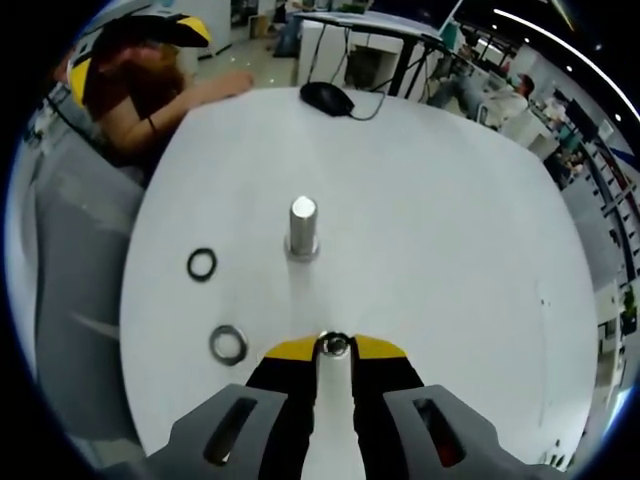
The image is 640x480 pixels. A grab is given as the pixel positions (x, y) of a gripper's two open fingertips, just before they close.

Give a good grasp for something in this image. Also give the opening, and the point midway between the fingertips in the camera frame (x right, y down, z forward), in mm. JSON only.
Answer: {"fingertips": [[272, 230], [333, 231]], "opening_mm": 49, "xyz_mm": [-20, -10, 165]}

